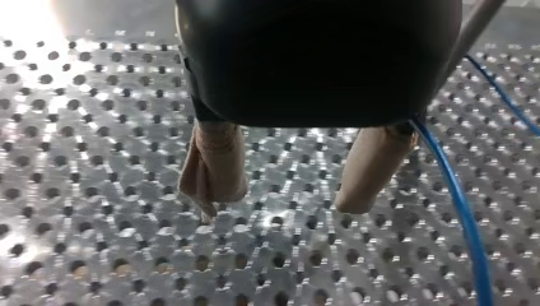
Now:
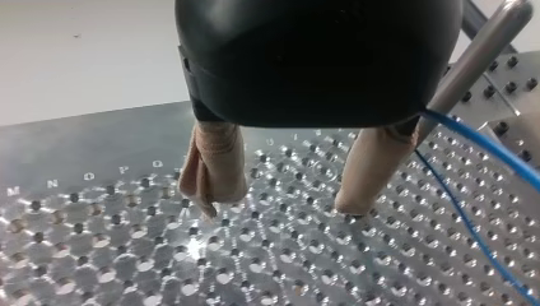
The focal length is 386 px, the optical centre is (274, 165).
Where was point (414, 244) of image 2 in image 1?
[468, 157]
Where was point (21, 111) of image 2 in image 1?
out of view
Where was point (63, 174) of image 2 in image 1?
[157, 29]
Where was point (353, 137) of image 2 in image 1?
hidden
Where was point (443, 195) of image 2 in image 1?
[516, 124]
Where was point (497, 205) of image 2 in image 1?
out of view
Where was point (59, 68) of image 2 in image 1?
out of view
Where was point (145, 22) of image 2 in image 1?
out of view
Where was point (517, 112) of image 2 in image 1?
out of view
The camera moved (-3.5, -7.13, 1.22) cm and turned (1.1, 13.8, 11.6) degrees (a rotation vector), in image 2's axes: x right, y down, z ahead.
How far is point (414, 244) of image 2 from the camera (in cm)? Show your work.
Match in image 1: (468, 157)
Lens distortion: small
Without the rotation = (468, 157) rotated by (-1.1, -13.8, -11.6) degrees = (358, 138)
Shift in y = 138 − 244 = -106 px
Pixels from centre = 138 − 165 = -27 px
Depth = (focal length × move down − pixels from centre × move ahead) / shift = (386 × (-7.13) − (-27) × 1.22) / (-106) = (-2752.18 − (-32.94)) / (-106) = -2719.24 / (-106) = 25.7 cm
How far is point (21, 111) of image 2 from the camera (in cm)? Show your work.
Match in image 1: out of view, so can't triangulate
Depth by eye ≈ 25.3 cm
